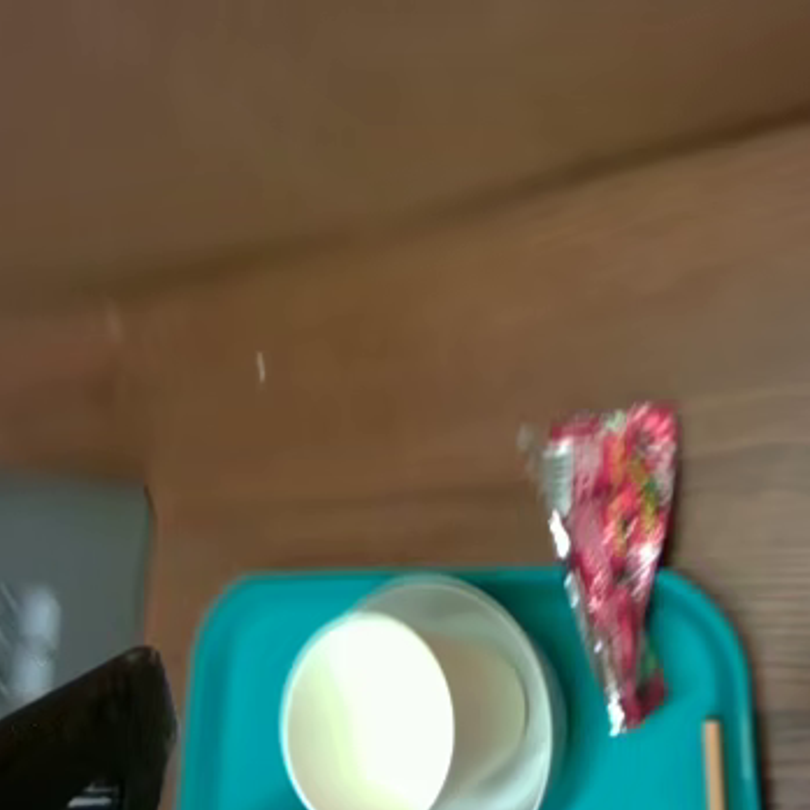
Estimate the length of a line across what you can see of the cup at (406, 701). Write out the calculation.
True size ≈ 8.6 cm
Edge pixels: (291, 779), (485, 648)
Size in pixels = √((485 − 291)² + (779 − 648)²) = 234 px
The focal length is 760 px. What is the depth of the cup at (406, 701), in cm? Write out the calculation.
Distance = focal length × true size / size in pixels = 760 × 8.6 / 234 = 27.9 cm
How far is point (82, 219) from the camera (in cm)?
46.2
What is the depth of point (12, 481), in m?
0.418
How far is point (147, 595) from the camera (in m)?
0.471
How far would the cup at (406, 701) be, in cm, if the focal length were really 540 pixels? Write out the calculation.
Distance = focal length × true size / size in pixels = 540 × 8.6 / 234 = 19.8 cm
